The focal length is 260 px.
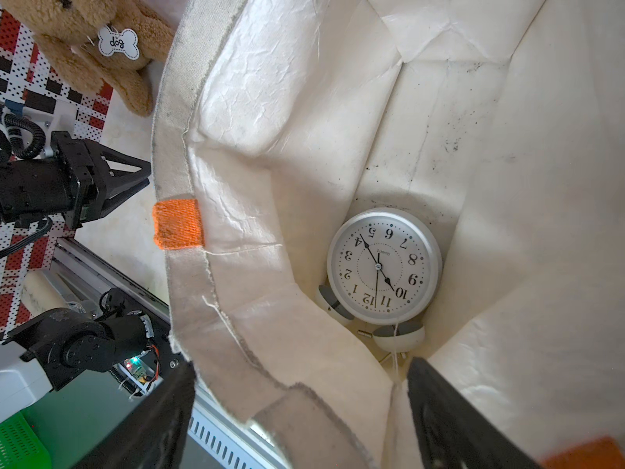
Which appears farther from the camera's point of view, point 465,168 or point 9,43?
point 9,43

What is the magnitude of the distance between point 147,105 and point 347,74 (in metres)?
0.38

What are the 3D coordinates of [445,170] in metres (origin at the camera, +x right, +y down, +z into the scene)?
(0.140, -0.063, 0.288)

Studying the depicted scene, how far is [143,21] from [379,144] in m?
0.40

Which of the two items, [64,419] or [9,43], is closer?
[9,43]

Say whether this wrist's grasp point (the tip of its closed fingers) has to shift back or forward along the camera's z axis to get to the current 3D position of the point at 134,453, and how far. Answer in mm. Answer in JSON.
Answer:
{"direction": "back", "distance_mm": 33}

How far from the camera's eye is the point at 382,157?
309 millimetres

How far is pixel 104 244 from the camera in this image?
1.549 feet

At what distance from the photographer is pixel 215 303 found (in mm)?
167

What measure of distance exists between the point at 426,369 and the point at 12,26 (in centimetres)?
70.7

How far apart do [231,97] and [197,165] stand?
0.182 feet

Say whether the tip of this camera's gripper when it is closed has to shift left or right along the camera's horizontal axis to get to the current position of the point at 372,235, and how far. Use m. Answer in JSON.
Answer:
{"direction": "right", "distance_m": 0.065}

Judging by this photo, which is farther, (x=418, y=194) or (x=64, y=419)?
(x=64, y=419)

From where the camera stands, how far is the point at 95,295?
47.4 centimetres

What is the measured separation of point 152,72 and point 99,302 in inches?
15.90

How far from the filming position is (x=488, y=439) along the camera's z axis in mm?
65

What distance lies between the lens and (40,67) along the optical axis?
43.2 centimetres

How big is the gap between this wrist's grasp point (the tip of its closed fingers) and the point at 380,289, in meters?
0.18

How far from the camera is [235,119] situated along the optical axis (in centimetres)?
21.1

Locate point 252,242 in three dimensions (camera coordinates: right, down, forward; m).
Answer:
(-0.048, 0.005, 0.207)

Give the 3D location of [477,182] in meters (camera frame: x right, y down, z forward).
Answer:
(0.163, -0.048, 0.272)

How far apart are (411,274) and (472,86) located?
7.68 inches

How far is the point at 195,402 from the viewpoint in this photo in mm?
369

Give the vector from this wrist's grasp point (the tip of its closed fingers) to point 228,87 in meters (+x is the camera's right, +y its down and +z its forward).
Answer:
(-0.058, -0.153, 0.097)

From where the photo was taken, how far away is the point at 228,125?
0.21 meters

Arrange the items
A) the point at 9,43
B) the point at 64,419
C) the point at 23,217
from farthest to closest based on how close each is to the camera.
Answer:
1. the point at 64,419
2. the point at 9,43
3. the point at 23,217

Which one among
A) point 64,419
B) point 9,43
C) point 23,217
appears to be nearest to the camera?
point 23,217
